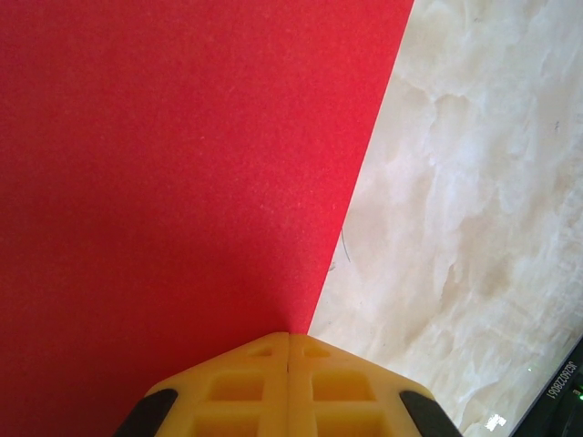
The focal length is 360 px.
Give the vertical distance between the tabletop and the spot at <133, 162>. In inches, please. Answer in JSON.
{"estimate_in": 0.0}
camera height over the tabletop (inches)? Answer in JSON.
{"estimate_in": 2.6}
